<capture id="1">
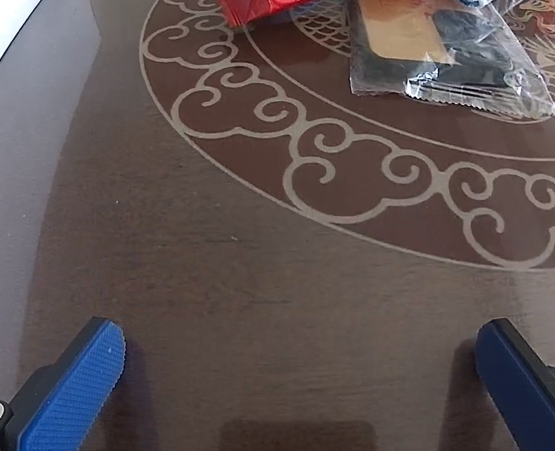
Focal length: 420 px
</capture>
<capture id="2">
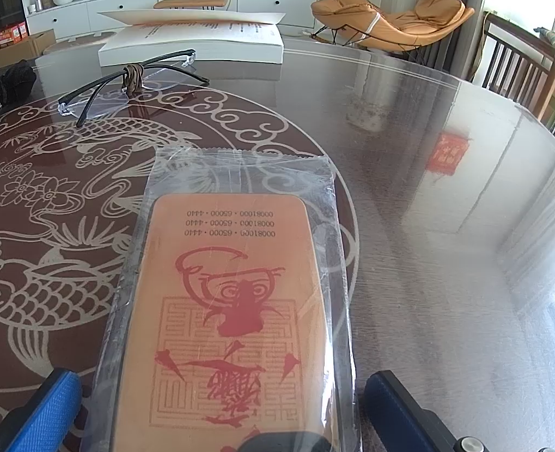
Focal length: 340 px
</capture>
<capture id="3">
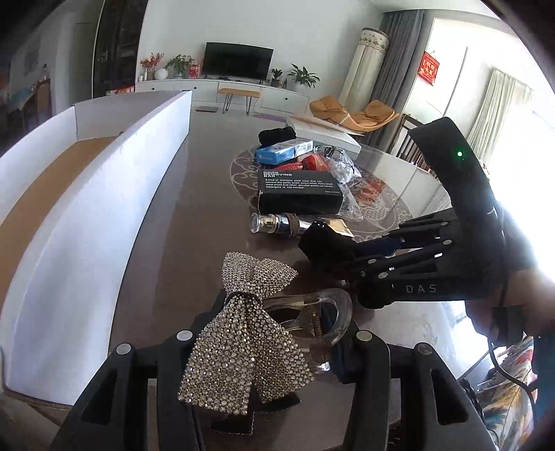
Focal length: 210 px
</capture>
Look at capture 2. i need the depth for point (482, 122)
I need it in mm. approx. 345 mm
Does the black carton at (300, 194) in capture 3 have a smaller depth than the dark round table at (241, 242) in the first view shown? no
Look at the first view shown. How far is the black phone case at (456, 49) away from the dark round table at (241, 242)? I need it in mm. approx. 126 mm
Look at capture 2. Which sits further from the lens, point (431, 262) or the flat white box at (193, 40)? the flat white box at (193, 40)
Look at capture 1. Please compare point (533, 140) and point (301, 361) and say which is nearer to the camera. point (301, 361)
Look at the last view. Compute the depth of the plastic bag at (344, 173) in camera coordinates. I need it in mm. approx. 319 mm
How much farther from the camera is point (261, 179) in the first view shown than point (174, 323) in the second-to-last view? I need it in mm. 53 mm
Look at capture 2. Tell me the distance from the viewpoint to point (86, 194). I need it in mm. approx. 166 mm
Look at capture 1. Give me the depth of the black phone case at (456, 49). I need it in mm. approx. 161 mm
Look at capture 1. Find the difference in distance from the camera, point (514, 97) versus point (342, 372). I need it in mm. approx. 49 mm
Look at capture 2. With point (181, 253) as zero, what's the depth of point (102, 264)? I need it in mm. approx. 22 mm
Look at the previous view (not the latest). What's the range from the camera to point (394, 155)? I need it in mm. approx. 234 mm
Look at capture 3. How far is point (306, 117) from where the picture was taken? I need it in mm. approx. 538 mm
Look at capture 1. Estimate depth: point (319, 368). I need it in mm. approx. 111 mm
